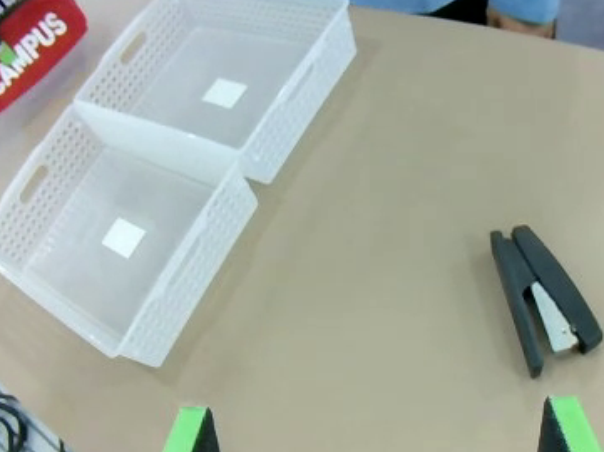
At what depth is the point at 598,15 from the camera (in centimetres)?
171.0

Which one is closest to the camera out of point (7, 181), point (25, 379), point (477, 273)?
point (477, 273)

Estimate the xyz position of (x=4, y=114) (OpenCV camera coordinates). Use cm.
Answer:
(-49.1, -18.2, 90.7)

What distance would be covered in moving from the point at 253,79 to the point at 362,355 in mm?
366

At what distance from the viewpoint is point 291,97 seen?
0.594 metres

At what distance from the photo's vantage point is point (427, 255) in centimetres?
52.0

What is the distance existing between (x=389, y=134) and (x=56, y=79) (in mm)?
578

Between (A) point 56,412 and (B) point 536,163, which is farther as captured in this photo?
(A) point 56,412

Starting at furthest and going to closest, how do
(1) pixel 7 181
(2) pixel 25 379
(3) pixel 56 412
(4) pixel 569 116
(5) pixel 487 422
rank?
(1) pixel 7 181
(2) pixel 25 379
(3) pixel 56 412
(4) pixel 569 116
(5) pixel 487 422

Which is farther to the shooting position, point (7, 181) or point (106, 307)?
point (7, 181)

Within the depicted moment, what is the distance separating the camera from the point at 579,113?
0.530 meters

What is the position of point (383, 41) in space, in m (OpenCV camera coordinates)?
(0.090, -0.210, 0.665)

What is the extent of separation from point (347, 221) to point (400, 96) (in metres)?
0.152

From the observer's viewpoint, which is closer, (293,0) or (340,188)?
(340,188)

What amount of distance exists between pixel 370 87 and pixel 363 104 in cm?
2.3

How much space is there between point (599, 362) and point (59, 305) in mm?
510

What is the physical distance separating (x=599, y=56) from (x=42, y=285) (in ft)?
2.148

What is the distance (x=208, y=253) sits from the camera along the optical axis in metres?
0.570

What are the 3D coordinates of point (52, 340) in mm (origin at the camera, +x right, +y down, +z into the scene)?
(-281, 125, 635)

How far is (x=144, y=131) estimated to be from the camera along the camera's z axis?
2.095 ft

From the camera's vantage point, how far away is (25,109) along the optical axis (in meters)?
0.886

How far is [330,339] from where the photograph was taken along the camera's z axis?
20.30 inches

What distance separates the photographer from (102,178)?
0.721 meters
